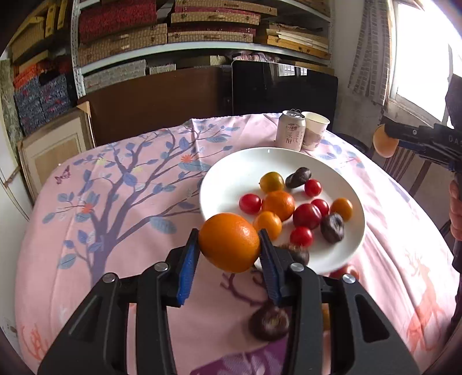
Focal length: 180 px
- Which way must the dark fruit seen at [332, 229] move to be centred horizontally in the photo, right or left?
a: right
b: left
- b
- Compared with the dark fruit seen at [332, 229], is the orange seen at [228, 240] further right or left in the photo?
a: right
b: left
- b
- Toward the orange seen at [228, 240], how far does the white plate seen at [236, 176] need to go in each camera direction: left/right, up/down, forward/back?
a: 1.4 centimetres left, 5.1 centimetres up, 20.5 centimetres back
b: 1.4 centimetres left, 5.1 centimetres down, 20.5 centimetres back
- b
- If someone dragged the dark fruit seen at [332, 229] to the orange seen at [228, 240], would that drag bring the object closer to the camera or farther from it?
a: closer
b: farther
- a
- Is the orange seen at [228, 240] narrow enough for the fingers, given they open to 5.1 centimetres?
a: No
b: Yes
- b
